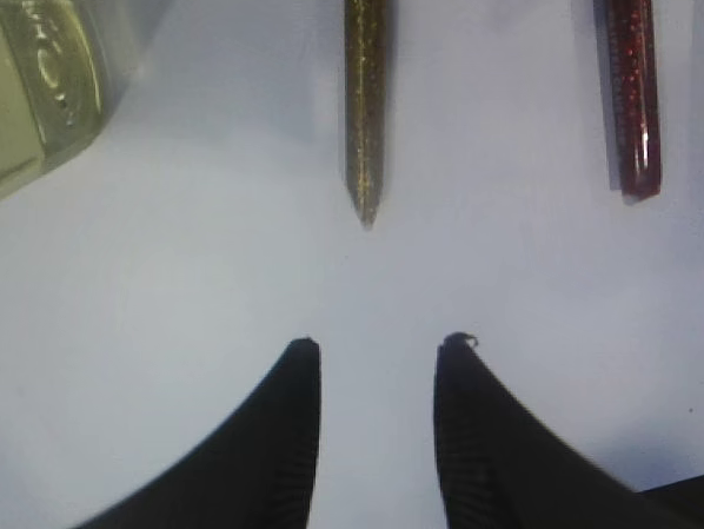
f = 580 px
### How far does the red glue at (x=633, y=80) sit to either side of the jaws? No need to be exact.
Right by 88 millimetres.

### How far does the arm still need to advance before the fingertips are even with the bottle at (x=39, y=80)? No need to be exact.
74 millimetres.

### what's the in-plane offset to the bottle at (x=39, y=80) from the tool tip's line
No need to be exact.
Left by 99 millimetres and up by 51 millimetres.

